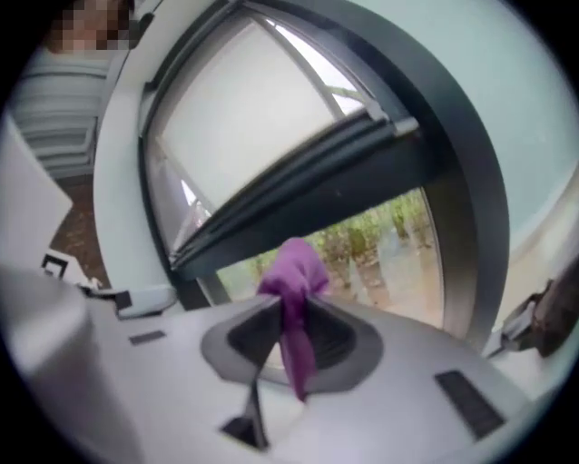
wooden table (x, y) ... not in frame
